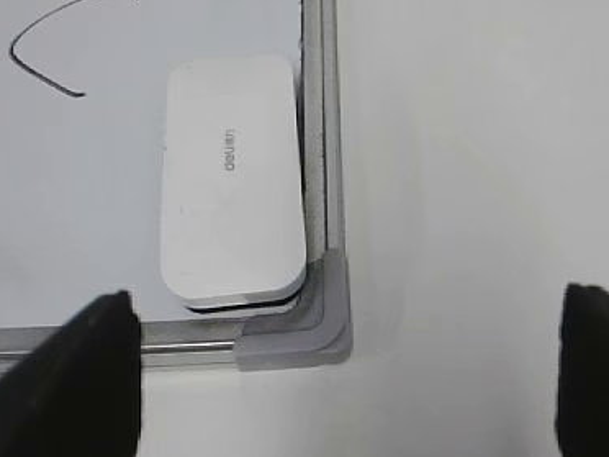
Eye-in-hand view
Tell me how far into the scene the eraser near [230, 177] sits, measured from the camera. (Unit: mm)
362
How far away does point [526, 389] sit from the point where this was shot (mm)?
307
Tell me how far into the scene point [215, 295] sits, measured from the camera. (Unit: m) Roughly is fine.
0.32
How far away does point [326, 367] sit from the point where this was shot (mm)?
319
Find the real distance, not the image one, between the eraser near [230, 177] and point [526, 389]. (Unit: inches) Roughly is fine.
6
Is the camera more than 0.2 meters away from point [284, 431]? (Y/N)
Y
